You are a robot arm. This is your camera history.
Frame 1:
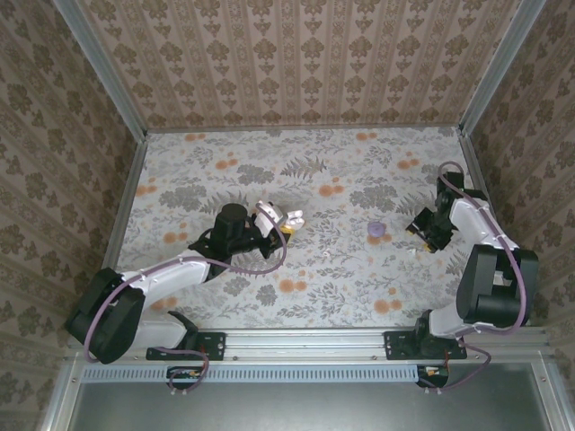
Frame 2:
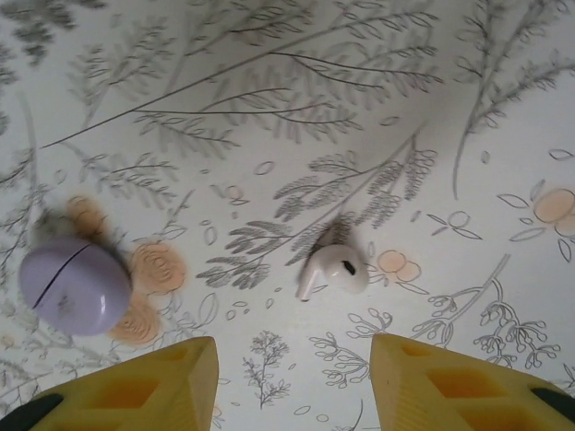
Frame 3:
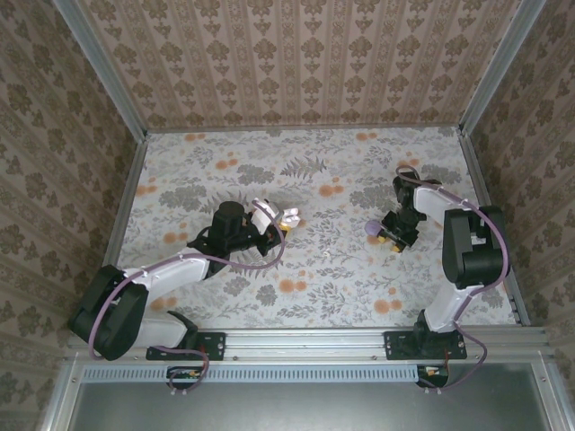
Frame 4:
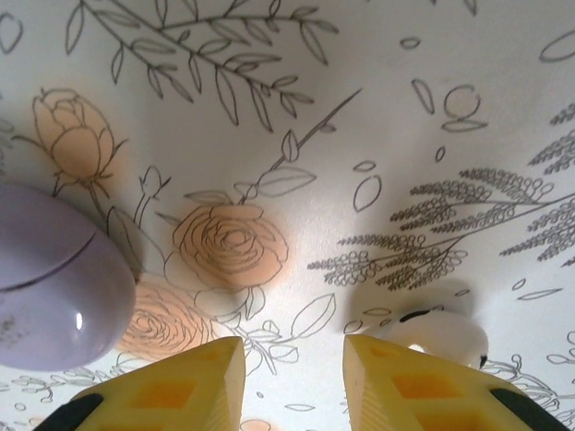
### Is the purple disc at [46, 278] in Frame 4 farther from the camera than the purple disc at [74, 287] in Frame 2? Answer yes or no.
no

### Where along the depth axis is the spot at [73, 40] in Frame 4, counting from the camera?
approx. 0.061 m

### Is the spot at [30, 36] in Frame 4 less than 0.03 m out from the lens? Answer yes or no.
no

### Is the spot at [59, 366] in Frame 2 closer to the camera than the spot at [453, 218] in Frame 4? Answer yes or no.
no

